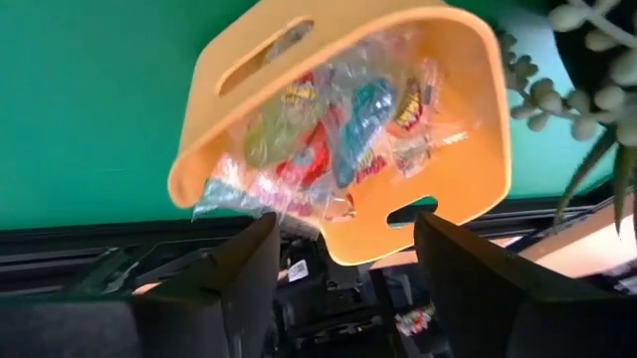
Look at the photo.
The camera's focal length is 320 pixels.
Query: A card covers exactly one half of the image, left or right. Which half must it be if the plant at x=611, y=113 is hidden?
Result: Right.
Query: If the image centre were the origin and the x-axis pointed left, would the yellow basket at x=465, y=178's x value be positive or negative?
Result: Negative.
